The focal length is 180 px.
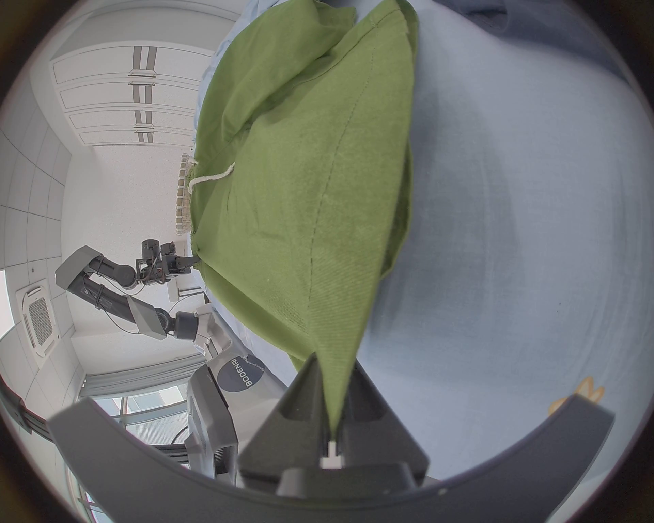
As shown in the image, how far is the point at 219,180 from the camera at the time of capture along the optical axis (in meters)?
0.236

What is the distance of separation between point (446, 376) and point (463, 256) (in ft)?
0.190

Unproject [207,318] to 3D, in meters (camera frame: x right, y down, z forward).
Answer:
(-0.328, 0.157, 0.423)

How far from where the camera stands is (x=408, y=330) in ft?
0.262

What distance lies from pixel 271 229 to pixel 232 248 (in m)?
0.092

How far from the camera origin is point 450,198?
0.062 metres

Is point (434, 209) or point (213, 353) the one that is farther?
point (213, 353)

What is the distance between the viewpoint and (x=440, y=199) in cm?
6.5

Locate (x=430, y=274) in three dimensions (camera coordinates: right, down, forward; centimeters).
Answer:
(4.6, 0.6, 7.1)

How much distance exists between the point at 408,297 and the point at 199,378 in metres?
0.331

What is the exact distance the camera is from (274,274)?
0.131 m

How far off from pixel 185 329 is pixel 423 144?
59.8 centimetres

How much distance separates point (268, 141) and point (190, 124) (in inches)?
85.44

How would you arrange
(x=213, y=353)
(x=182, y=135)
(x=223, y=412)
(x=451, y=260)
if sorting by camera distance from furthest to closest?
(x=182, y=135) → (x=213, y=353) → (x=223, y=412) → (x=451, y=260)

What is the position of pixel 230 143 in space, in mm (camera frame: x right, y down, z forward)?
(-133, -165, 201)

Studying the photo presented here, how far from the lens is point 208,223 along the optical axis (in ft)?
0.847

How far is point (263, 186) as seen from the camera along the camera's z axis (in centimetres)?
13.7

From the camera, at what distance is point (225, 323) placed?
0.376 m

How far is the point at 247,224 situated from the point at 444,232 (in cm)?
16.3

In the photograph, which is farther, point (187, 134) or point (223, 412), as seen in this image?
point (187, 134)

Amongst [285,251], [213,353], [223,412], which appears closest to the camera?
[285,251]

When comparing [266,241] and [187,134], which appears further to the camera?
[187,134]

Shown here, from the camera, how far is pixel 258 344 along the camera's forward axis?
22.9cm
